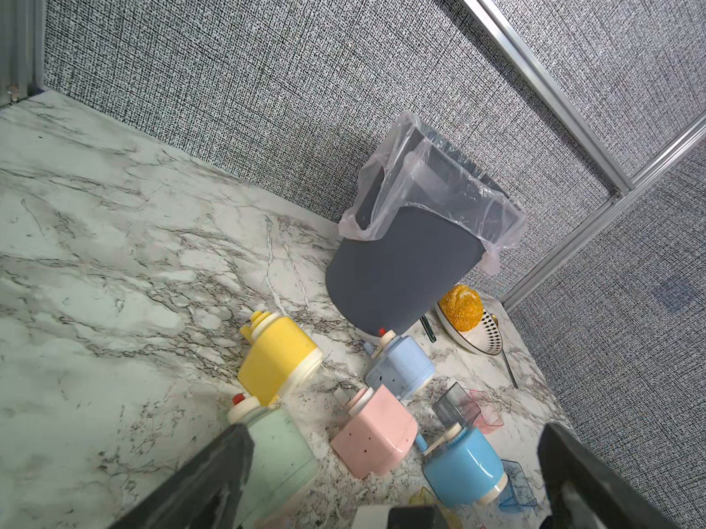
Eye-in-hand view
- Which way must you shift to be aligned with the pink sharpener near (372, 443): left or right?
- left
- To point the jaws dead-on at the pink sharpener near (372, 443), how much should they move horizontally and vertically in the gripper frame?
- 0.017 meters left, 0.191 meters down
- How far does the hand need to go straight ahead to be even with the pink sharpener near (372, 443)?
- roughly 0.128 meters
